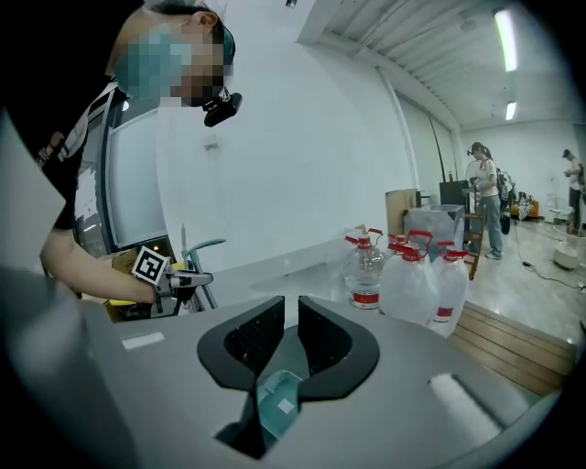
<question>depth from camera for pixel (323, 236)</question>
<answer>About 38.7 inches</answer>
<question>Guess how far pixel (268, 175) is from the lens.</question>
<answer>About 32.3 inches</answer>
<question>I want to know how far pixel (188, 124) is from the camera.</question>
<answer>About 24.3 inches</answer>
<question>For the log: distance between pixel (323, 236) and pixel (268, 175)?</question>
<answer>About 22.2 inches</answer>
